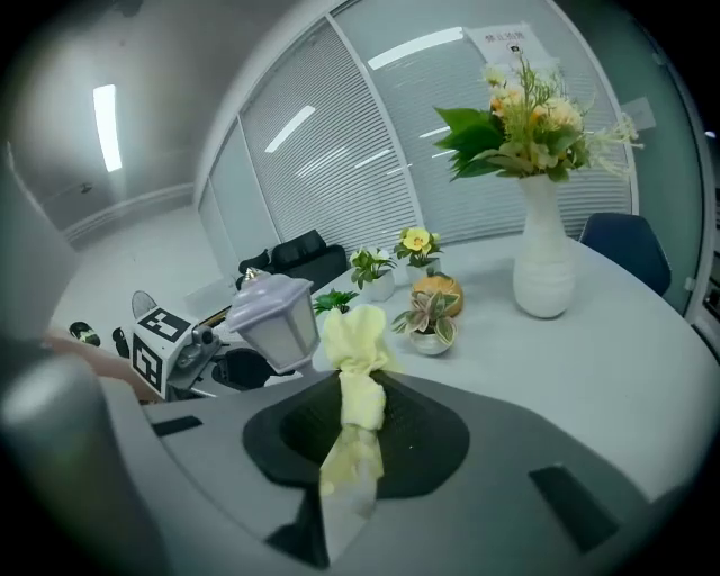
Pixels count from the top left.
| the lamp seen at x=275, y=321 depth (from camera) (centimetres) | 11.1 |
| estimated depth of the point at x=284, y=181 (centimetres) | 107.0 |
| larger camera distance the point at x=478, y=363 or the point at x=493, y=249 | point at x=493, y=249 |
